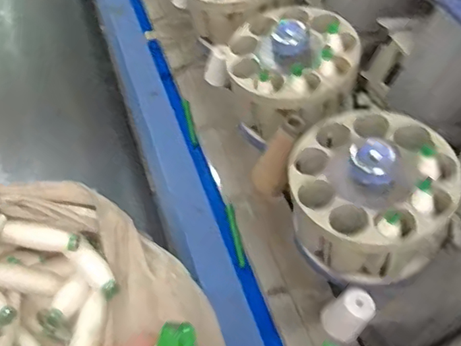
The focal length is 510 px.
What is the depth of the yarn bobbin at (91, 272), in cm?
72.0
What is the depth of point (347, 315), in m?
0.762
